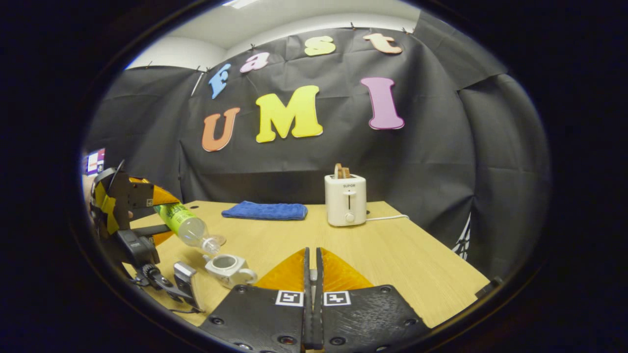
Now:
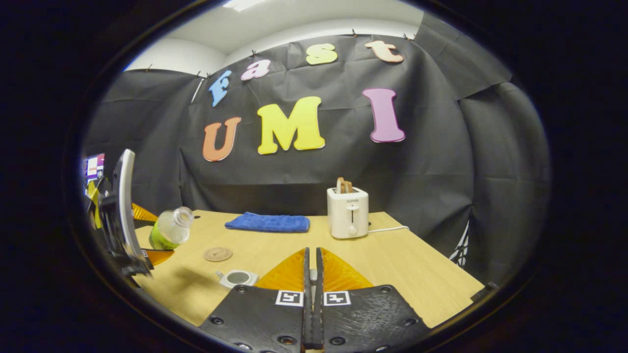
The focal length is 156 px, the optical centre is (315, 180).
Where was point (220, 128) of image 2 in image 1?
[219, 119]
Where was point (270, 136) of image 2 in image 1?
[268, 125]
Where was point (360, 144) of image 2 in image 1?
[358, 132]
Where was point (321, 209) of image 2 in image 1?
[318, 198]
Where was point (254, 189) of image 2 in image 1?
[252, 177]
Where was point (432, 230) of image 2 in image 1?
[433, 220]
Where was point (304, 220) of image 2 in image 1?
[301, 208]
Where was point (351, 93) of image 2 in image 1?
[349, 82]
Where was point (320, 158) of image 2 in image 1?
[318, 145]
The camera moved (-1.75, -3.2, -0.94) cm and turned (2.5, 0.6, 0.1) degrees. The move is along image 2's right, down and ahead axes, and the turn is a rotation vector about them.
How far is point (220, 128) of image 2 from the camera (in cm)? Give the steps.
Match in image 1: (219, 119)
Lens distortion: too large to triangulate
Estimated depth: about 82.9 cm
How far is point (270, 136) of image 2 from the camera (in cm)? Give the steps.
Match in image 1: (268, 125)
Lens distortion: too large to triangulate
Estimated depth: about 75.7 cm
